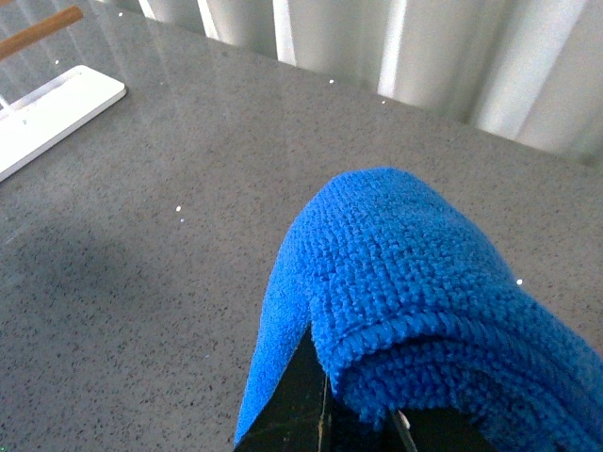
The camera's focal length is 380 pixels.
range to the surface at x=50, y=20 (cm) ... 44.2
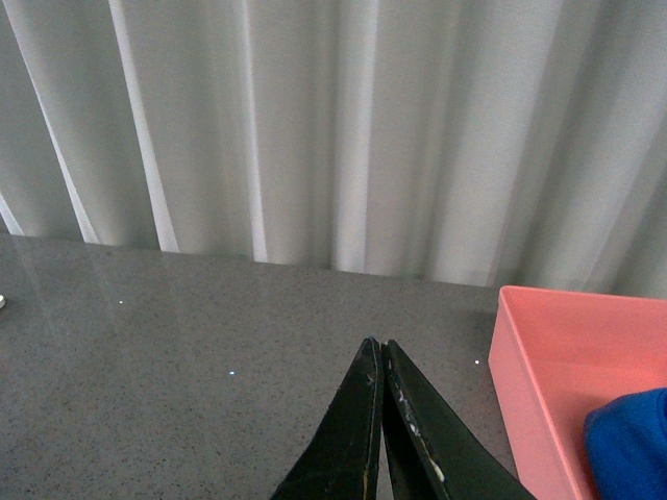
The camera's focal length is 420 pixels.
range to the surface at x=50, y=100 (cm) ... 58.4
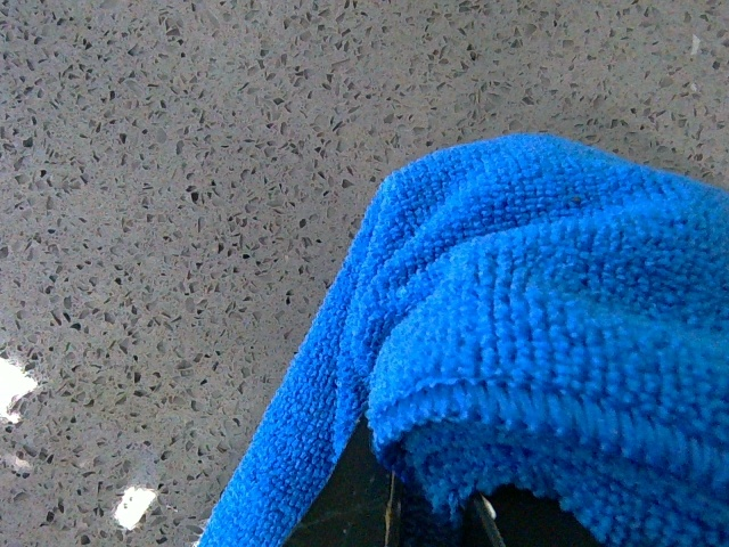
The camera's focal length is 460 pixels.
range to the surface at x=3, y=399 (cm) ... 12.4
